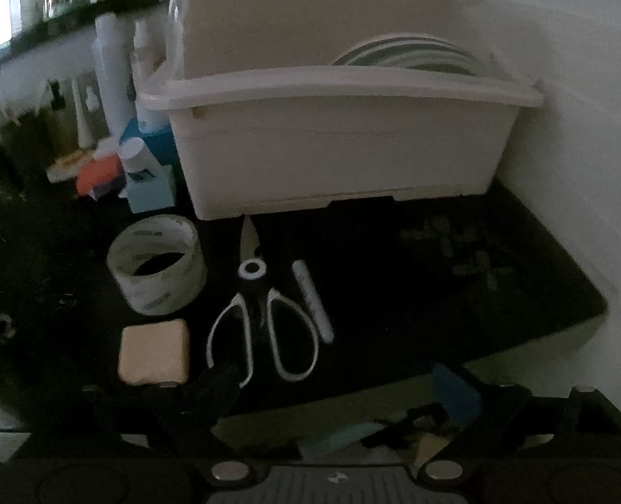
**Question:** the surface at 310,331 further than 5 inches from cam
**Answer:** Yes

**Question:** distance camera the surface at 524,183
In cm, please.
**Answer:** Maybe 42.1 centimetres.

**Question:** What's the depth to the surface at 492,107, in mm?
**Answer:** Somewhere near 343 millimetres.

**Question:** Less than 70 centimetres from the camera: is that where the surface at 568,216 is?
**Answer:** Yes

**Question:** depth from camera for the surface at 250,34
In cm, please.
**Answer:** Around 30.7 centimetres.

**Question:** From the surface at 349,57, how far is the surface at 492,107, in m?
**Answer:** Roughly 0.167 metres.

